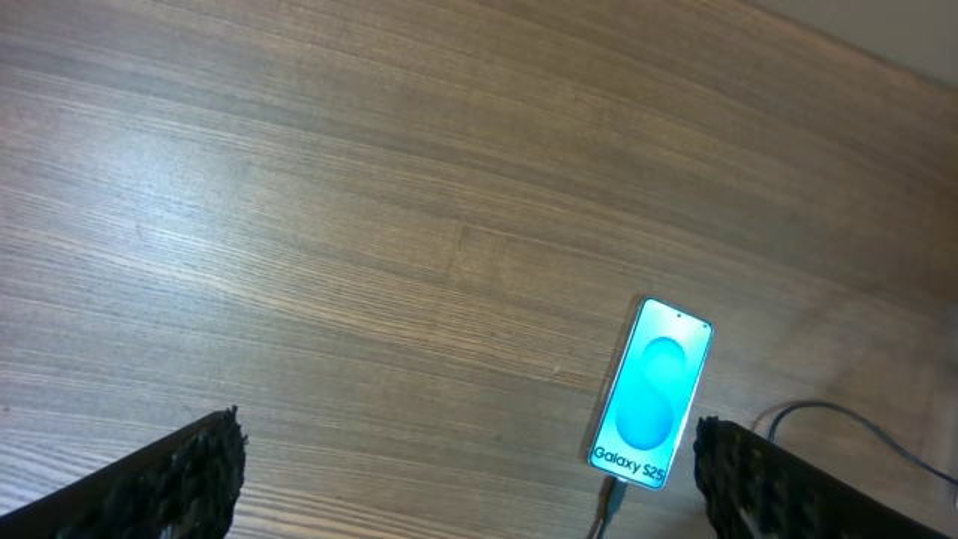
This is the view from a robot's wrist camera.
- Do you know how far the fingertips are from the turquoise-screened smartphone at pixel (669, 336)? I need it in mm.
- Approx. 351 mm.
